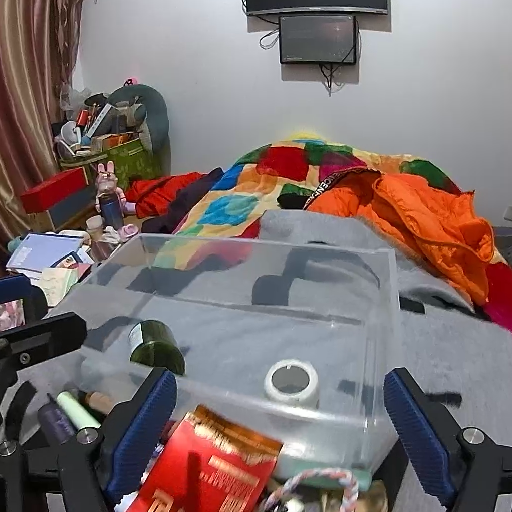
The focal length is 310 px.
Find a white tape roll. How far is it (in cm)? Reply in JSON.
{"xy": [290, 381], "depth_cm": 21.4}
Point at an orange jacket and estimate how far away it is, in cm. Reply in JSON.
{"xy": [438, 225], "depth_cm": 47.2}
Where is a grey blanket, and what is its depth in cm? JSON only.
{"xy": [452, 352], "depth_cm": 24.0}
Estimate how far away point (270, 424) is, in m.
0.150
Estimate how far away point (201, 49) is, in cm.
135.1
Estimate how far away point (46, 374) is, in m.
0.235
